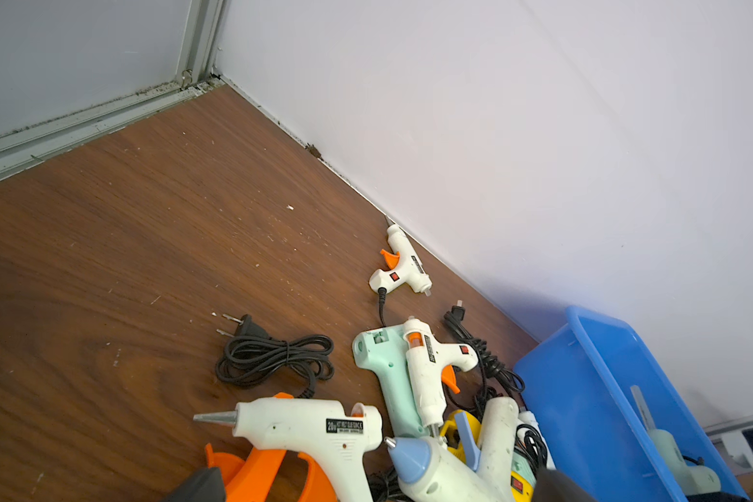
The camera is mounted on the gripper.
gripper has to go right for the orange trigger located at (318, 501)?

no

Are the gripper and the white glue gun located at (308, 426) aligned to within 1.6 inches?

no

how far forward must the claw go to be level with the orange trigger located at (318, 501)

2.6 inches

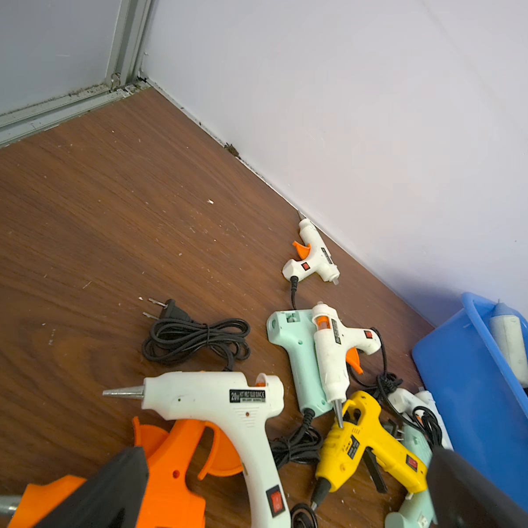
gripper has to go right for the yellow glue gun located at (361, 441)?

yes

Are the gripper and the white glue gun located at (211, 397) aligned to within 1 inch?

no

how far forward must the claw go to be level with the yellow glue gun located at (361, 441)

5.5 inches

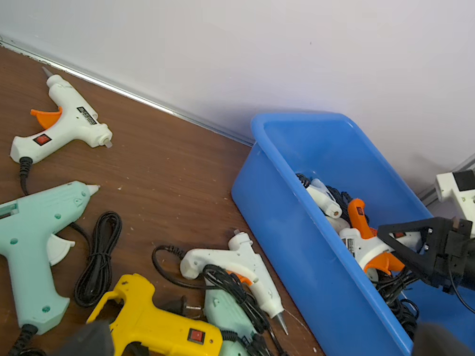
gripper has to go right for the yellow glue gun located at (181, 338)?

no

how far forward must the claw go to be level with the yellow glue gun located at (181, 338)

4.7 inches

